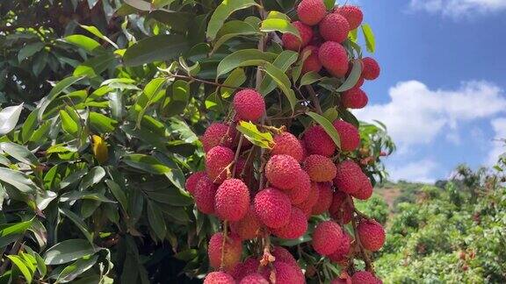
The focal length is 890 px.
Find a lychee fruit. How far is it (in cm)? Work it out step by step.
Position in the image: (232, 200)
Endpoints: (227, 220), (236, 179)
Span in pixels = √((236 − 227)² + (220 − 179)²) = 42 px
Actual span ≈ 3.5 cm
Depth = focal length × actual span / span in pixels = 890 × 3.5 / 42 = 74.2 cm
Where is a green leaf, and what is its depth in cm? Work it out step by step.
Position in the image: (155, 49)
Endpoints: (123, 58), (186, 41)
Span in pixels = √((186 − 123)² + (58 − 41)²) = 65 px
Actual span ≈ 7.5 cm
Depth = focal length × actual span / span in pixels = 890 × 7.5 / 65 = 102.7 cm
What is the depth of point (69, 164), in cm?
113.3
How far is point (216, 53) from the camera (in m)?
0.989
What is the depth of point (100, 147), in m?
1.133
